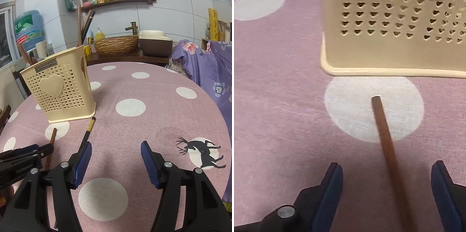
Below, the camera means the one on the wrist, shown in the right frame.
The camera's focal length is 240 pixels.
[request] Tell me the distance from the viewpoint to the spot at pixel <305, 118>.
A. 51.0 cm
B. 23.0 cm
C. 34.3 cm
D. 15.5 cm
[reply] D
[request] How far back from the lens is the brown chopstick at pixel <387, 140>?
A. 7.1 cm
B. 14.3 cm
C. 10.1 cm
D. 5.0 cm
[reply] B
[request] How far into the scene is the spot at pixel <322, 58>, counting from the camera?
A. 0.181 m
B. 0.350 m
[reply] A
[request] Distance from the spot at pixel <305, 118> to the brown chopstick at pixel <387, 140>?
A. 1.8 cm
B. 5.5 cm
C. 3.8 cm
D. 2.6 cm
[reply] B
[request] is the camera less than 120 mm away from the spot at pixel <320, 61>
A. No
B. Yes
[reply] A
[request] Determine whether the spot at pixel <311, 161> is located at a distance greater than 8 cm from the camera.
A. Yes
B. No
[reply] A
